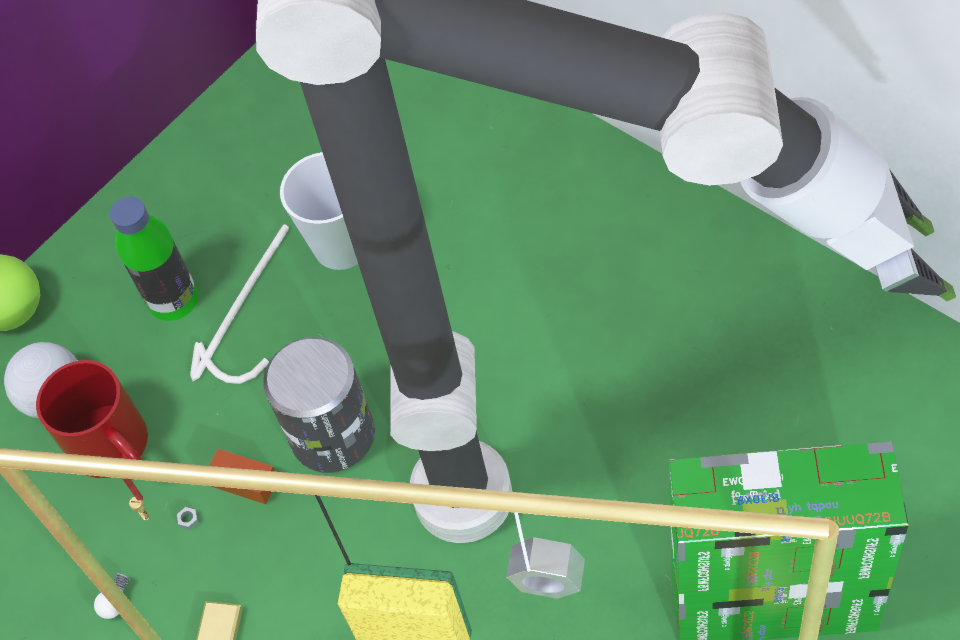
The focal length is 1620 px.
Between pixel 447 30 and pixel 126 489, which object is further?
pixel 126 489

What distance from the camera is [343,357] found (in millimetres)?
1302

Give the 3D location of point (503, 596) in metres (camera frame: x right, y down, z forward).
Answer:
(0.019, 0.222, 1.300)

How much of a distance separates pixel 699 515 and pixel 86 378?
0.712 m

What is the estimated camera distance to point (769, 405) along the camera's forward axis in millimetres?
1361

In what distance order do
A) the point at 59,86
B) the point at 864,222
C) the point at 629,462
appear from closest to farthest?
1. the point at 864,222
2. the point at 629,462
3. the point at 59,86

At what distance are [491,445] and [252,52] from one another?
1.677ft

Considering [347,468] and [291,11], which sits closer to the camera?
[291,11]

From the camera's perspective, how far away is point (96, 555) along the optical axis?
135.8 cm

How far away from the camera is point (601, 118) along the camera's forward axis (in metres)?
1.533

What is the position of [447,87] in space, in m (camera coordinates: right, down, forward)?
(-0.032, -0.226, 1.574)

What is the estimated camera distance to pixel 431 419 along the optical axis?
3.774 feet

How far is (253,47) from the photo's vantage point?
1.627 m

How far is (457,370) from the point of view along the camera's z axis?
3.758 feet

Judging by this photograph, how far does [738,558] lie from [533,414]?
309 mm

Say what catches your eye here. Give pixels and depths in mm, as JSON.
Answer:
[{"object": "nut", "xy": [546, 568], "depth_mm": 936}, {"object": "can", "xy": [319, 404], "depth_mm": 1282}]

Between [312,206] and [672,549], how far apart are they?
477 mm

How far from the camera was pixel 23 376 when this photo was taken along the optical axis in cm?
138.1
